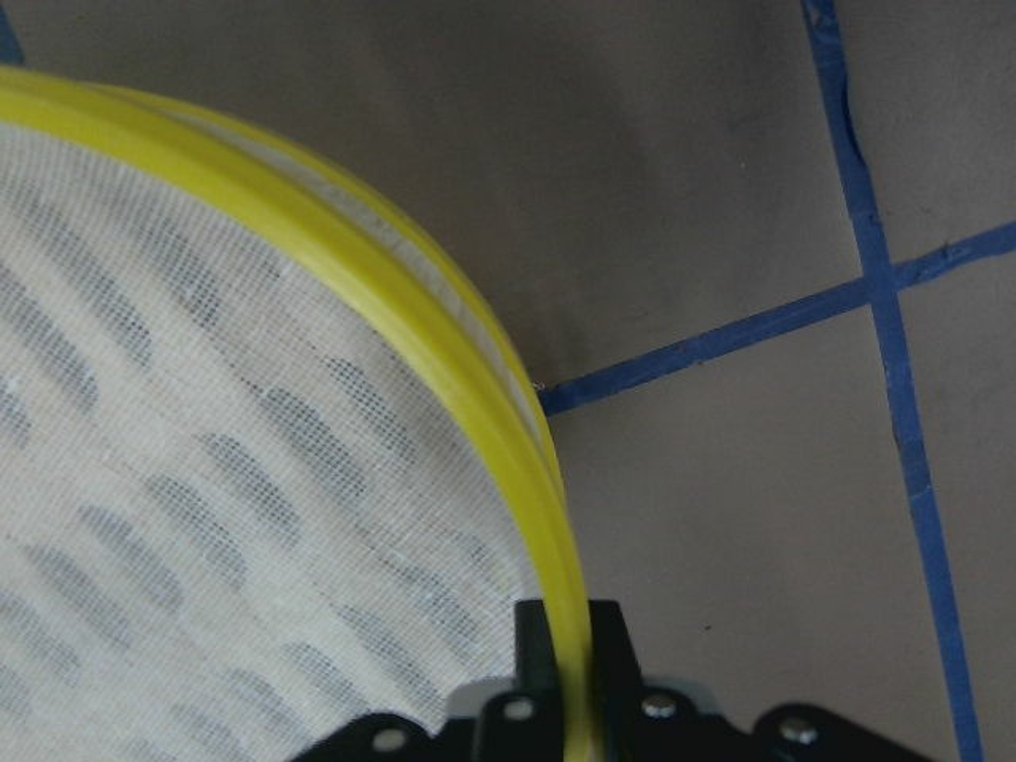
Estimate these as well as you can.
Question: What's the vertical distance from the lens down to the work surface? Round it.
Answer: 25 centimeters

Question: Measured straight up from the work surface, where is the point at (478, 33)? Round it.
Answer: 0 centimeters

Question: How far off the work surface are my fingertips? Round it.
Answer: 11 centimeters

